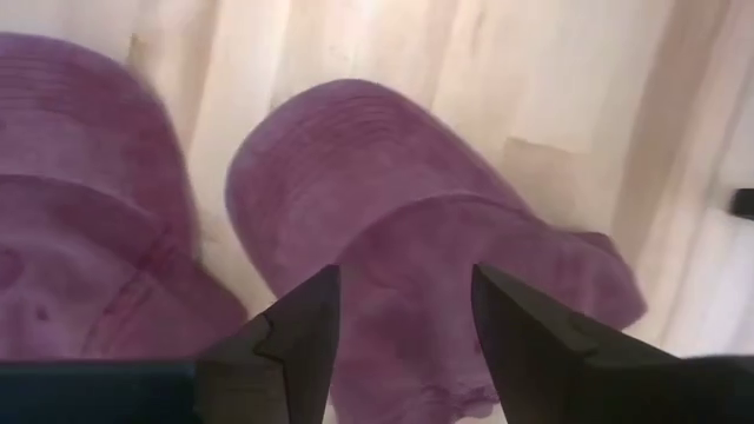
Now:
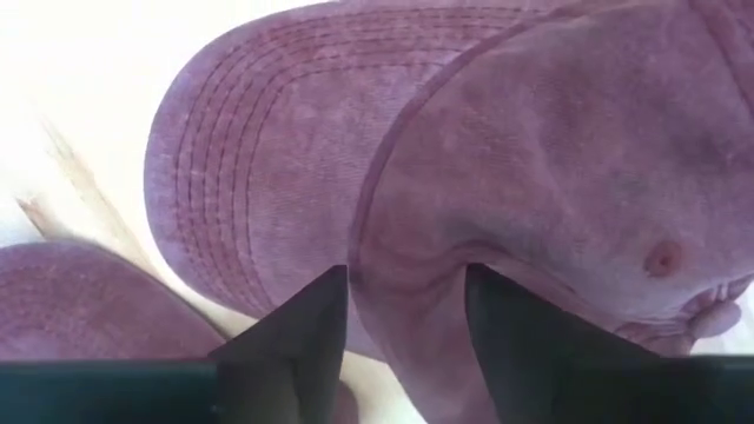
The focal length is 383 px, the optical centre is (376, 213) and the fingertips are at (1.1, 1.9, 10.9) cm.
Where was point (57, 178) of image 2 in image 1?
[175, 50]
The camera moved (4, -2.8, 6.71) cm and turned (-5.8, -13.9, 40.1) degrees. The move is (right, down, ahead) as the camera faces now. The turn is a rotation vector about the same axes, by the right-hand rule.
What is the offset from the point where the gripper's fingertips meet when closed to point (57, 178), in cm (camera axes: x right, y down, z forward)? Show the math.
Match in image 1: (175, 50)
Lens distortion: small
With the camera's turn undone = (175, 50) rotated by (5.8, 13.9, -40.1) degrees = (209, 154)
Parallax in x = 209 - 57 = 152 px
Pixels from centre = 209 - 376 = -167 px
Depth = (focal length * move right - pixels from centre * move ahead) / parallax = (383 * 4 - (-167) * 6.71) / 152 = (1532 - (-1120.57)) / 152 = 2652.57 / 152 = 17.5 cm
Right of the camera ~ -14.8 cm
Down from the camera ~ -1.6 cm
From the fingertips = (right, down, depth) - fingertips = (-14.8, -1.6, 17.5) - (1.1, 1.9, 10.9) = (-15.9, -3.5, 6.6) cm
If I closed now, would that point be between the fingertips? no
